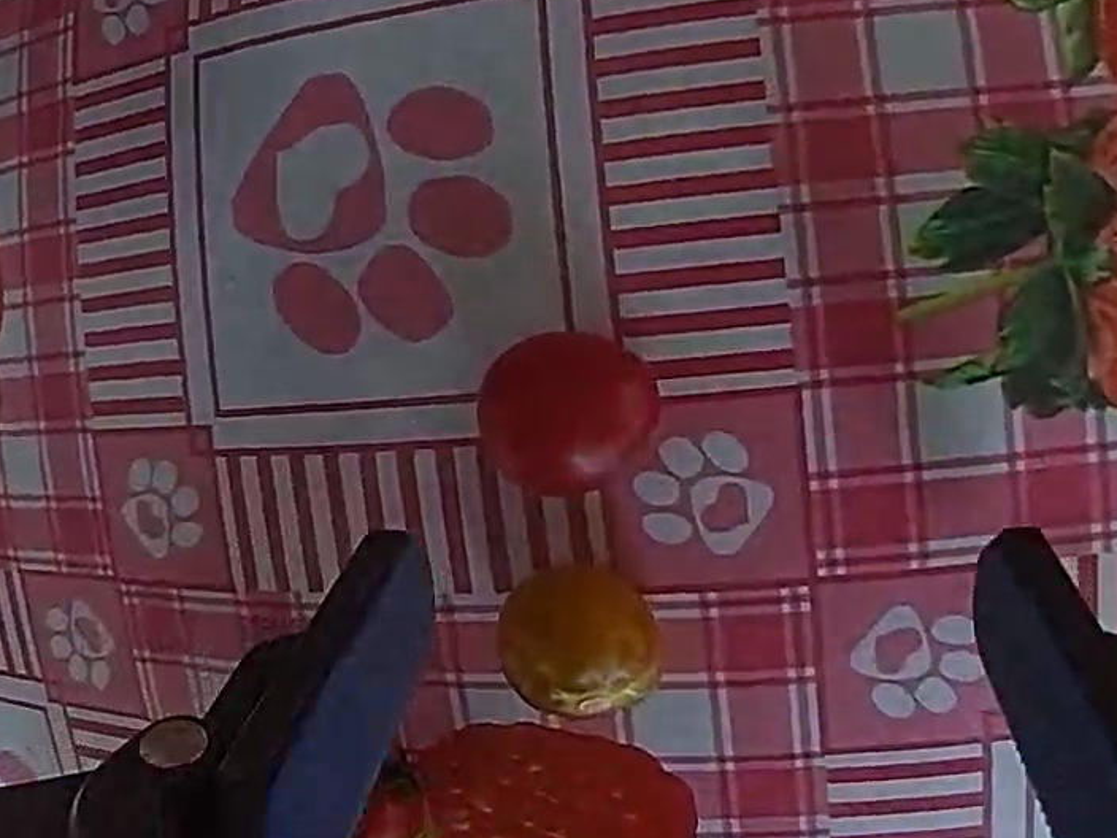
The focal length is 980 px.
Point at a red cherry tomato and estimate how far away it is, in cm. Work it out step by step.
Location: (568, 407)
Edges: (478, 413), (656, 413)
Size in pixels = 656 - 478 = 178 px
Real size ≈ 2.4 cm
Depth = focal length · real size / size in pixels = 980 · 2.4 / 178 = 13.2 cm
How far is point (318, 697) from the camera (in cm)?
8.2
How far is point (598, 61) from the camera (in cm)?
14.1
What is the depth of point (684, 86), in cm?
13.9
